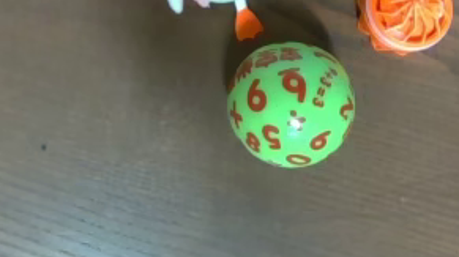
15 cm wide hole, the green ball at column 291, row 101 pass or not yes
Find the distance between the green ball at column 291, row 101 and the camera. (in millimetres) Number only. 243
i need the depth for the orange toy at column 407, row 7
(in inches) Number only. 11.6
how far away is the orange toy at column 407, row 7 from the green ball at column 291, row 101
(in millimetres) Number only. 106
